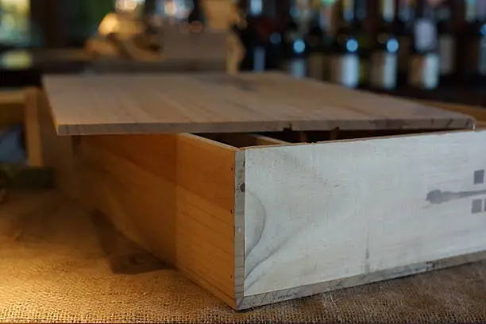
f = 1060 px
Prompt: What's the depth to the box side panel near 168,200? Measure in feet. Round it. Return JSON.
Response: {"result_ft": 4}

Prompt: How far back from the lens is the bottle label near 447,54? Measure in feet. Round it. Return JSON.
Response: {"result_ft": 9}

